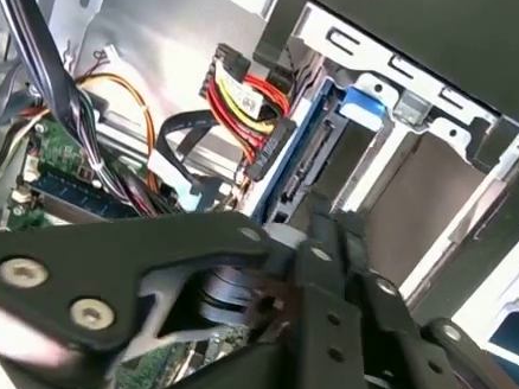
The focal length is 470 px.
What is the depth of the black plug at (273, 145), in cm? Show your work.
True size ≈ 2.5 cm
Endpoints: (251, 180), (290, 119)
Size in the image = √((290 − 251)² + (180 − 119)²) = 72 px
Depth = focal length × true size ÷ size in the image = 470 × 2.5 ÷ 72 = 16.3 cm
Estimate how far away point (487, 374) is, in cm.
10.6
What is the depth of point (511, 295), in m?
0.417
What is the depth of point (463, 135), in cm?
18.7
